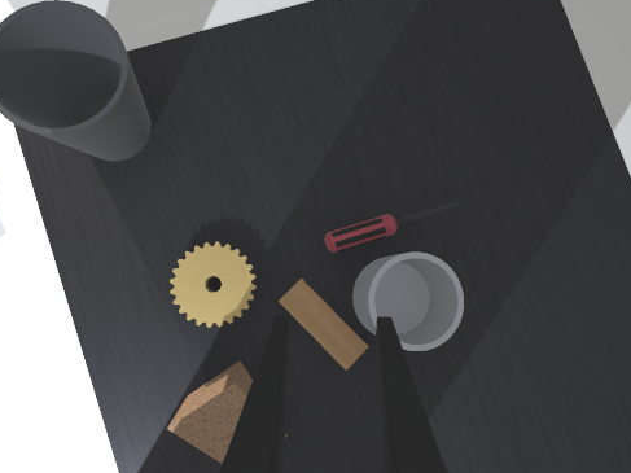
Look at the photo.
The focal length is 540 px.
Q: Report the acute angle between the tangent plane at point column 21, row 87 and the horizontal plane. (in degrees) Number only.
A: 85
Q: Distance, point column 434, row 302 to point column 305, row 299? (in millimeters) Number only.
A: 90
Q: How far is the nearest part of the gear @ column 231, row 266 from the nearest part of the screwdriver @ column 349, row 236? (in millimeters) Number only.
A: 53
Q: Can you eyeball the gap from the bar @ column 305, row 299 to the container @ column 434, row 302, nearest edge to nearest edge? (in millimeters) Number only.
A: 8
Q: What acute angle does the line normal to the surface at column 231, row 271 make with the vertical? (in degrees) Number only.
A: 0
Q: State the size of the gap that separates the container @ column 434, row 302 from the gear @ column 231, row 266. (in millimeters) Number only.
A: 69
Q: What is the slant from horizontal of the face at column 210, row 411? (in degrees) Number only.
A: 53
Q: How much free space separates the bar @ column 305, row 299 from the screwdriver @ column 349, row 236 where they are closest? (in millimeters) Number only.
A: 27
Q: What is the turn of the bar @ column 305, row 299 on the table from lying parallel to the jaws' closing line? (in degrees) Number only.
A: 45
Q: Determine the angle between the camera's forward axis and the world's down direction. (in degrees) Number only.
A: 7
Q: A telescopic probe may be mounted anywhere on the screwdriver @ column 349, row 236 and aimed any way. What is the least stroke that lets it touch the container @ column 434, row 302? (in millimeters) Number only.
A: 13
